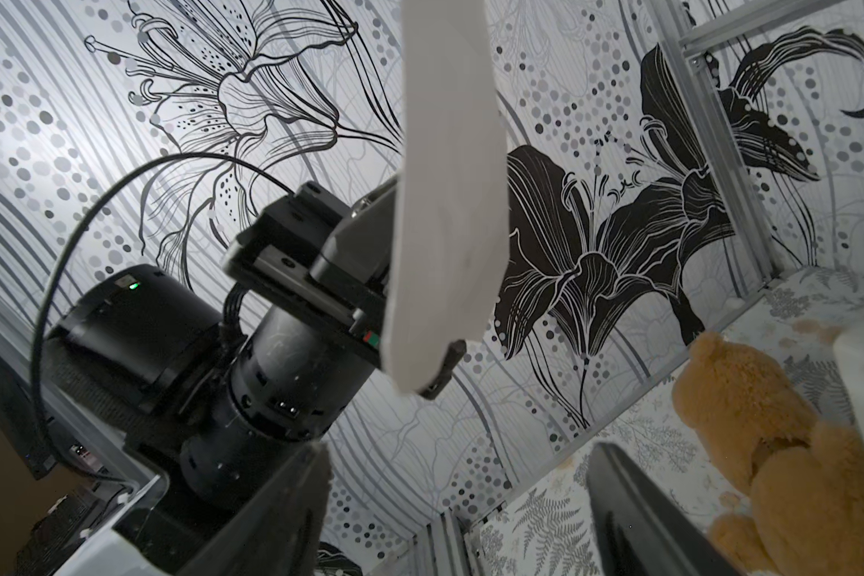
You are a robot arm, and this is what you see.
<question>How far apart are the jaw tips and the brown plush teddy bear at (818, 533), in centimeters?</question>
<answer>I estimate 41.0 cm.</answer>
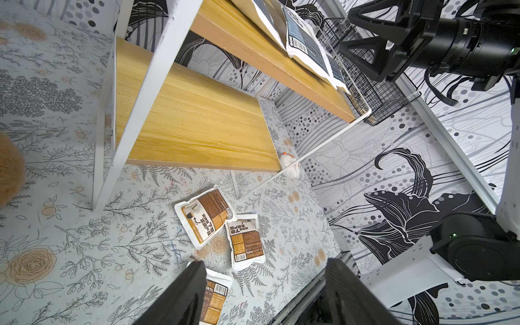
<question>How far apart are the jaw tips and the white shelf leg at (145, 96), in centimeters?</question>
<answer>I estimate 13.7 cm.</answer>
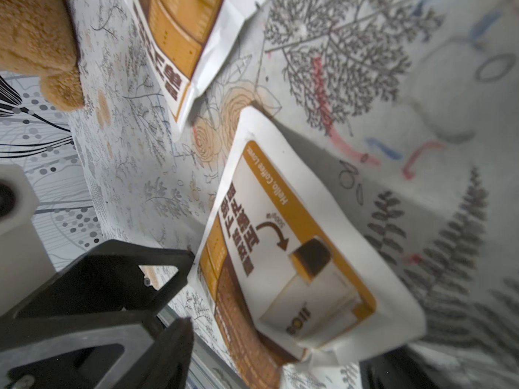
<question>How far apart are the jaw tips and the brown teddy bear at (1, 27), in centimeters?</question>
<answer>I estimate 36.9 cm.</answer>
